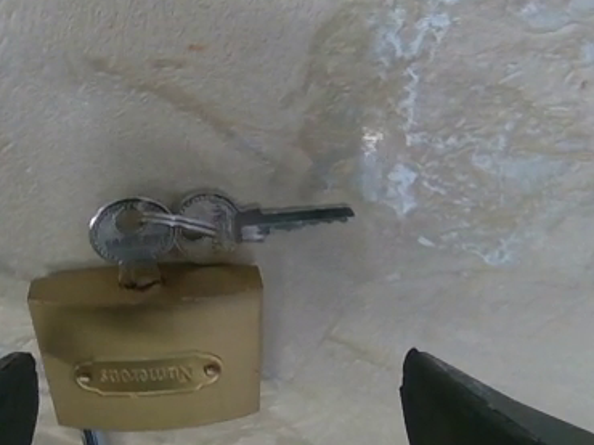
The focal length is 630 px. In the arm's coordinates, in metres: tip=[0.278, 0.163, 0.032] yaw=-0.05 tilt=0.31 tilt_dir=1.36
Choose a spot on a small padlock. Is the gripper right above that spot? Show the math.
Small padlock: pixel (164, 354)
Where the gripper would land: (216, 341)
Error right in the picture: about -0.013 m
Error up in the picture: about -0.004 m
Picture right, in the arm's axes = (cos(yaw), sin(yaw)) = (cos(-0.05), sin(-0.05)) = (0.999, -0.050)
Picture up, in the arm's axes = (-sin(yaw), cos(yaw)) = (0.050, 0.999)
Move = error right * picture right + error up * picture up = -0.013 * (0.999, -0.050) + (-0.004) * (0.050, 0.999) = (-0.013, -0.003) m
Goal = tip + move = (0.278, 0.163) + (-0.013, -0.003) = (0.265, 0.160) m
Length of the move = sqrt((-0.013)^2 + (-0.003)^2) = 0.013 m
Lined up (within 0.02 m)? 0.013 < 0.02, so yes
